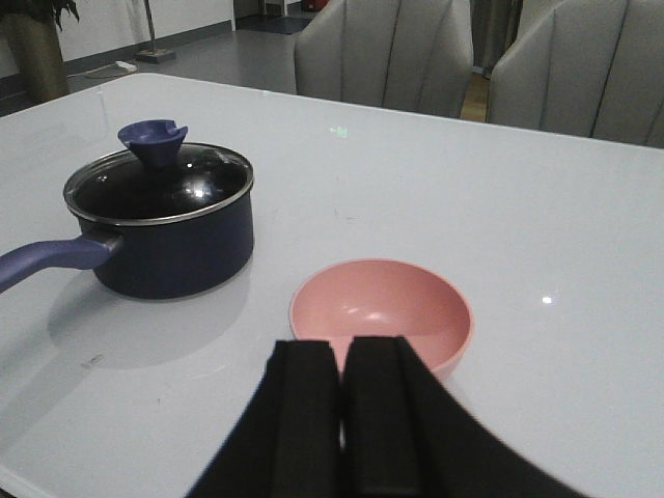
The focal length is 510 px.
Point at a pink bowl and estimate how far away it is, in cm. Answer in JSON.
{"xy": [390, 298], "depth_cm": 43.5}
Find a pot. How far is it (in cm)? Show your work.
Pixel: (164, 217)
Edge pixels: (127, 127), (127, 295)
Span in pixels = 295 - 127 = 168 px
True span: about 15.3 cm
Distance = focal length * true span / span in pixels = 510 * 15.3 / 168 = 46.4 cm
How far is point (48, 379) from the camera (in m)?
0.396
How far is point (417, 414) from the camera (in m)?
0.082
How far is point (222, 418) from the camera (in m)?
0.365
